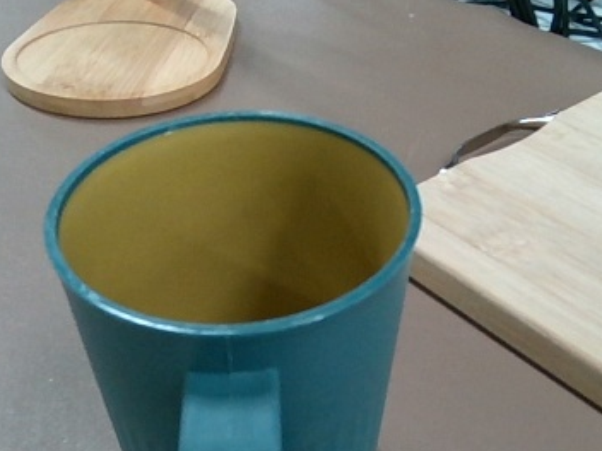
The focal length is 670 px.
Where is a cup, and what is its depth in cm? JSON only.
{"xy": [231, 246], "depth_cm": 19.8}
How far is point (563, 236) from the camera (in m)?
0.29
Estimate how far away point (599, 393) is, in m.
0.23
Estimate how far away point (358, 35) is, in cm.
49.5
